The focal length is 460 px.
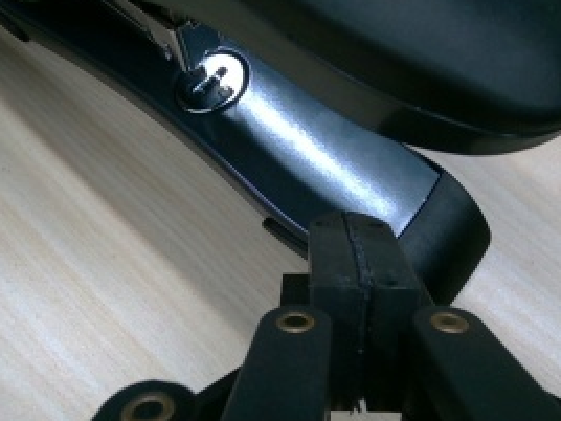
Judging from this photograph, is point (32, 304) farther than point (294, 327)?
Yes

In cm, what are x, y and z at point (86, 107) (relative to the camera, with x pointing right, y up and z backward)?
(-7.4, 3.9, -18.0)

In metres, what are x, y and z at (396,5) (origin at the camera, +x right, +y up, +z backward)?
(0.017, 0.030, -0.067)

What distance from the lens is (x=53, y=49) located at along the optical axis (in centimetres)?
18.6

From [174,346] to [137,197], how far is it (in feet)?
0.18

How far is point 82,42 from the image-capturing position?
171mm

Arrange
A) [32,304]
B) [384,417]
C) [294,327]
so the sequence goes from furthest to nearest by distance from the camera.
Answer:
[32,304] → [384,417] → [294,327]

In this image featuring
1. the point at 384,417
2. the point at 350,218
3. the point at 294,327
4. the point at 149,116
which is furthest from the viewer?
the point at 149,116

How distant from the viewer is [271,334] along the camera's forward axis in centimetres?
6.5

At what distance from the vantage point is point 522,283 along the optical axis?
144 millimetres

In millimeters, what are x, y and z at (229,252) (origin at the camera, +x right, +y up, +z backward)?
(-17, -14, -154)

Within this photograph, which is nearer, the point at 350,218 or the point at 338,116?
the point at 350,218

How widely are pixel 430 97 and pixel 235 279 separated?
99 millimetres

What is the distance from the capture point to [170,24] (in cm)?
13.0

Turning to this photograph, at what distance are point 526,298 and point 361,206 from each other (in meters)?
0.06

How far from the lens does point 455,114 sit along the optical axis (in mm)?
67

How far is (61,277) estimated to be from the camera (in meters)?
0.15

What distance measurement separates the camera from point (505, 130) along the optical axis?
0.213 feet

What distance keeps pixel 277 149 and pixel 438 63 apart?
90 mm

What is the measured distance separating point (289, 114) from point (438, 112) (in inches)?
3.64

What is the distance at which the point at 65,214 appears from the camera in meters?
0.16

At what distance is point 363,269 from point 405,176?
77mm

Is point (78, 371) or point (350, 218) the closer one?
point (350, 218)
